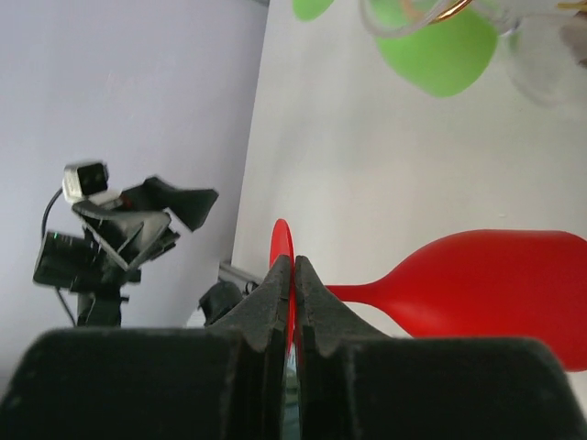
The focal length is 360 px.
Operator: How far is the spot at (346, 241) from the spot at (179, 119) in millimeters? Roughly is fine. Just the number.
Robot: 558
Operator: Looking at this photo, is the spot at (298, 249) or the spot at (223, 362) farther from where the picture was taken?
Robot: spot at (298, 249)
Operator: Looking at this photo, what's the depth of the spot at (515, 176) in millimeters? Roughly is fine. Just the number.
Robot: 374
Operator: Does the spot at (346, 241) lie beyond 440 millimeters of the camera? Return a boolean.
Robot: true
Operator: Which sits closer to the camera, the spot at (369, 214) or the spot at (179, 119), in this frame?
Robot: spot at (369, 214)
